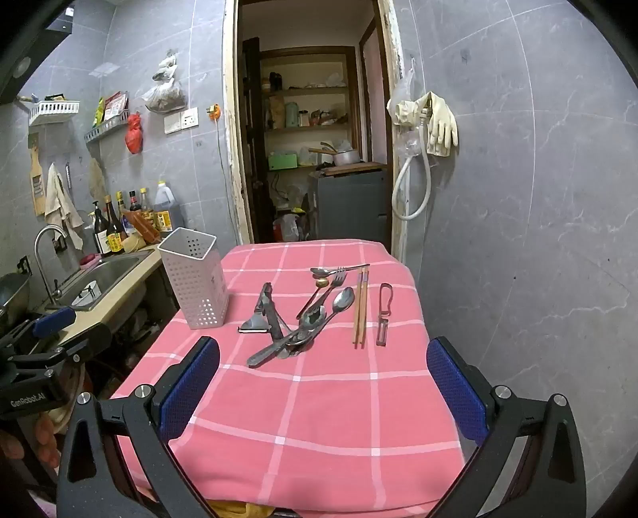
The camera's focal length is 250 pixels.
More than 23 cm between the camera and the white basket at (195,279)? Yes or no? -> Yes.
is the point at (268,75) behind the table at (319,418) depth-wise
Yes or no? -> Yes.
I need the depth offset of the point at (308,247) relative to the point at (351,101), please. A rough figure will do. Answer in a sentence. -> My estimate is -112 cm.
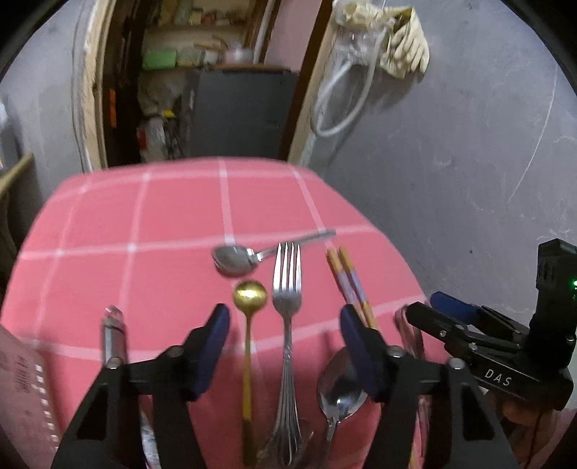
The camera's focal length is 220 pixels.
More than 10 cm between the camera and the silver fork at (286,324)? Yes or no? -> Yes.
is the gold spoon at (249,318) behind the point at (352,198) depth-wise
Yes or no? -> No.
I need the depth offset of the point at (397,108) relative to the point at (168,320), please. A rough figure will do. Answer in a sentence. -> My estimate is 33 cm.
